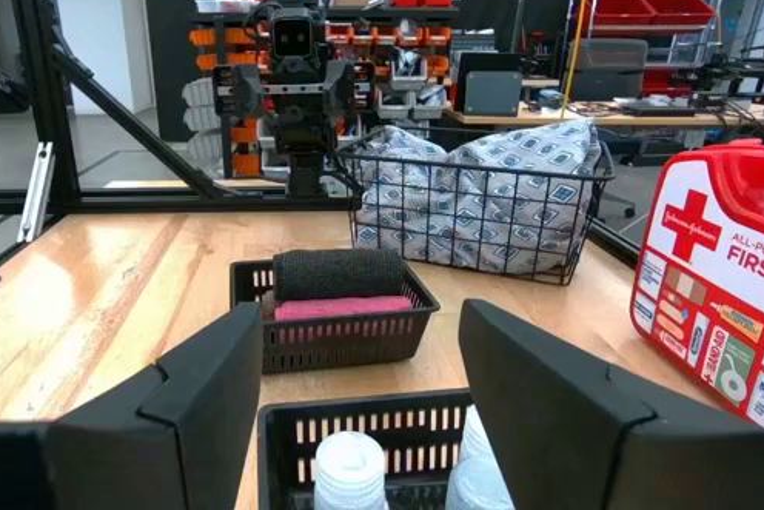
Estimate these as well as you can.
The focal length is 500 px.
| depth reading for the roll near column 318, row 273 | 39 cm |
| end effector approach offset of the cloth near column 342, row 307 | 25 cm |
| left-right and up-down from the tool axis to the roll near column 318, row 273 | 1 cm left; 11 cm down |
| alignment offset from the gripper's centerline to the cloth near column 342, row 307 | 1 cm right; 13 cm down |
